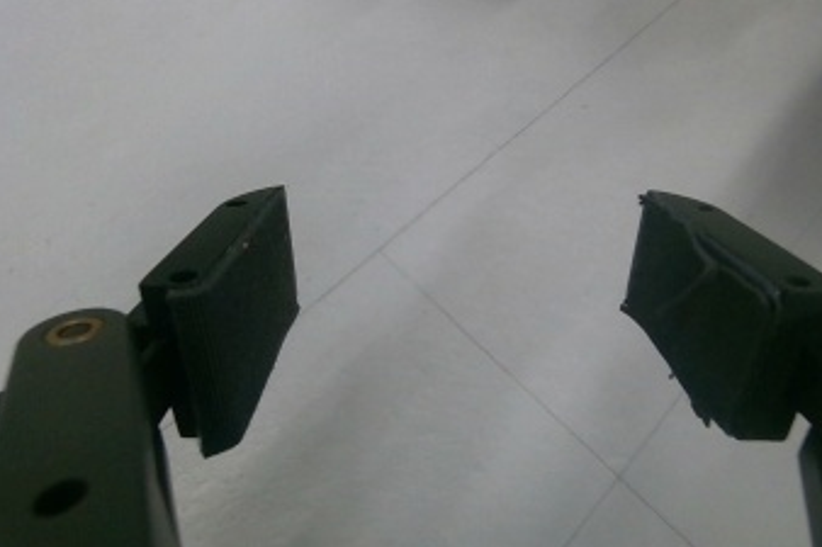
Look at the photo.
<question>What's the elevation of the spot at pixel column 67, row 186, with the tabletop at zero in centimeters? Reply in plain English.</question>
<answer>Its height is 0.0 cm.</answer>
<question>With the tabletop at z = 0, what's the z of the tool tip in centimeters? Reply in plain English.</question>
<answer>The drop is 4.9 cm.</answer>
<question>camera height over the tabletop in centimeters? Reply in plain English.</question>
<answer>The camera is at 14.5 cm.</answer>
